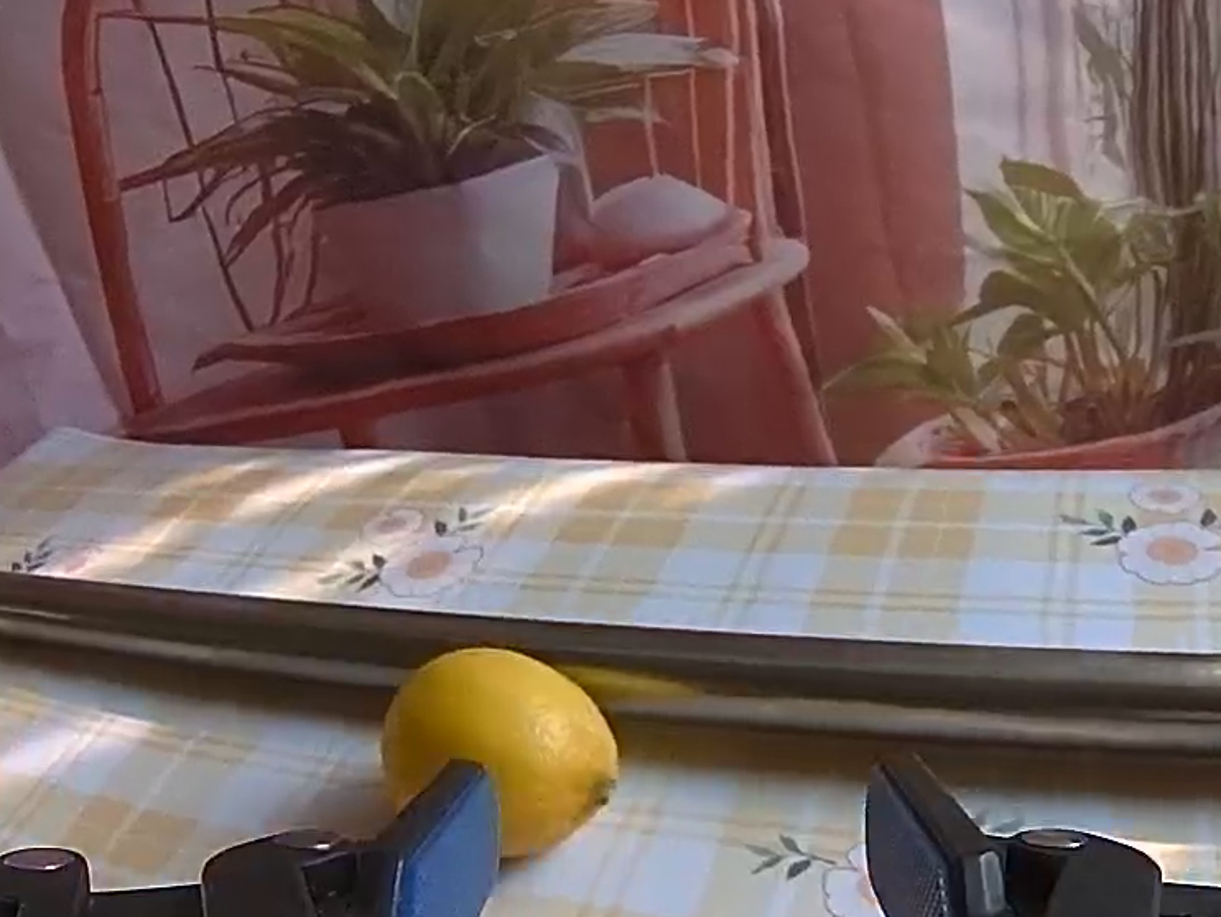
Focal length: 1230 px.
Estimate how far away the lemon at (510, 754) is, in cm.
32.2
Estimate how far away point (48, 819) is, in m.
0.362
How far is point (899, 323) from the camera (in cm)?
81.8
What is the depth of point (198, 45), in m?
0.597
